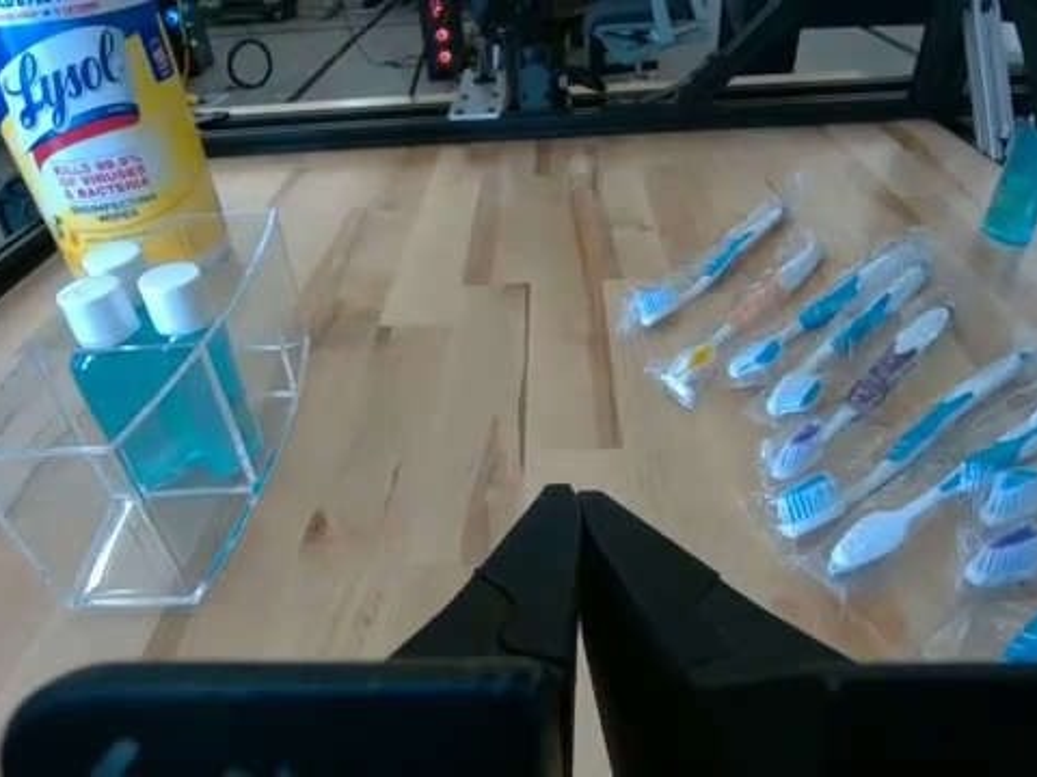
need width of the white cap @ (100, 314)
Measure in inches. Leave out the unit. 0.9
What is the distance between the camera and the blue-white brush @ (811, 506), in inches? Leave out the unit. 10.3
